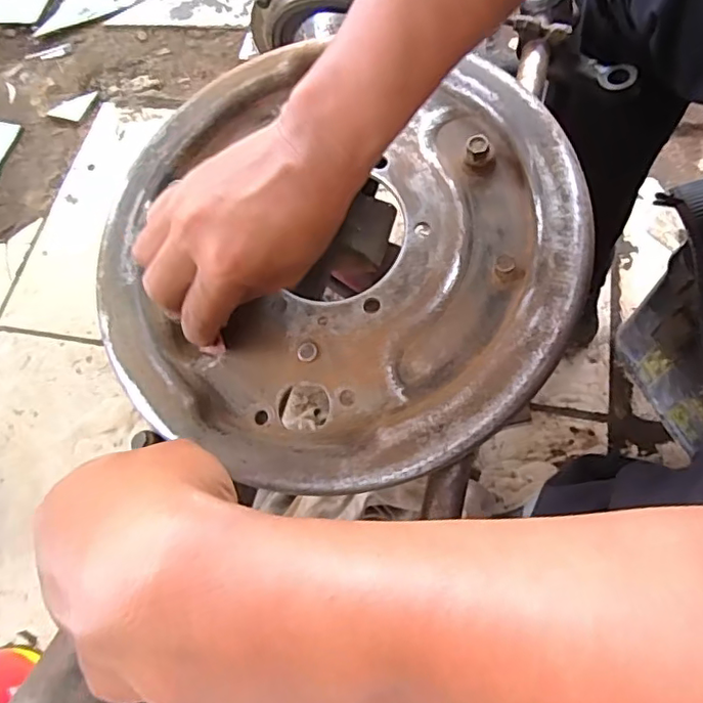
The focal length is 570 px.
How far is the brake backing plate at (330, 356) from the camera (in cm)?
34.9
